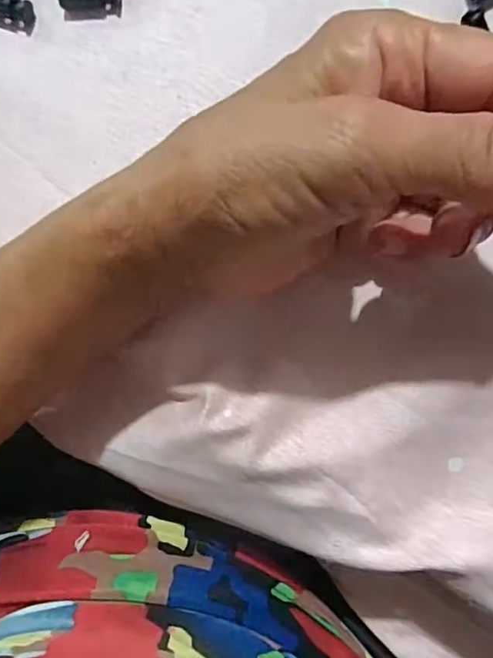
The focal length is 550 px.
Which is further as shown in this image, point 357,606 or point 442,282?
point 357,606

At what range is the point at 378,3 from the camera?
0.747ft

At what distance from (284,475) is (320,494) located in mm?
16

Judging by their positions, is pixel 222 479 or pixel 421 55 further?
pixel 222 479

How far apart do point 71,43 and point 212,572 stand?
24.1 cm

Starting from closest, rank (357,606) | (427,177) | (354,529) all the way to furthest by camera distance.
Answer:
1. (427,177)
2. (354,529)
3. (357,606)

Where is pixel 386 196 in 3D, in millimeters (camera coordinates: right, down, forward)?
(35, -33, 144)

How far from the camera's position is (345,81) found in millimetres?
155

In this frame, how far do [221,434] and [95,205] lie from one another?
101 mm

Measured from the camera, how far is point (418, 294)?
217 millimetres

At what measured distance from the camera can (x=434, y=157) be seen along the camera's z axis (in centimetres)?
13.8

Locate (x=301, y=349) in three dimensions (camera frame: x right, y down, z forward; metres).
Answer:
(0.021, 0.009, 0.213)

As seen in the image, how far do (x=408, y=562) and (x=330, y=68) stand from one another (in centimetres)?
17.0

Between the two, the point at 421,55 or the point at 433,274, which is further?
the point at 433,274

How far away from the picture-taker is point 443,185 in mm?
141

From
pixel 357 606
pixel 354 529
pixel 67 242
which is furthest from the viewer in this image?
pixel 357 606

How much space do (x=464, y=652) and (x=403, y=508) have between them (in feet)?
0.356

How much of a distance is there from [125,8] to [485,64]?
149 mm

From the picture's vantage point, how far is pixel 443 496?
209mm

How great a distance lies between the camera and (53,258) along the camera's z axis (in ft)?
0.554

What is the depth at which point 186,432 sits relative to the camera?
22.0 cm

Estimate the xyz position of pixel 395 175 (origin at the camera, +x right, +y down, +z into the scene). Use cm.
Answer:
(3.6, -3.7, 13.8)

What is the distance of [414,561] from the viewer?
0.203 m
